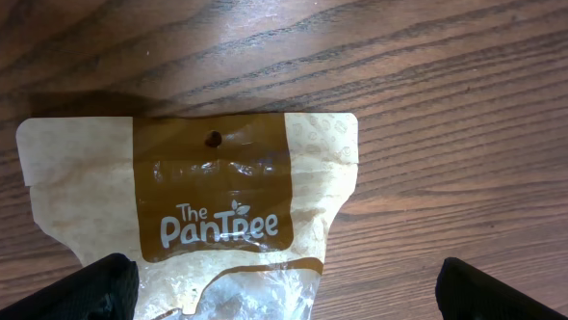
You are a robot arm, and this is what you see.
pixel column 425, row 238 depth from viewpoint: 0.225 m
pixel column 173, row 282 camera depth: 0.151 m
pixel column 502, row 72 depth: 0.181 m
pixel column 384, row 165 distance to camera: 0.189 m
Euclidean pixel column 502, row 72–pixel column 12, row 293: 0.301 m
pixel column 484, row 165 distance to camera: 0.209 m
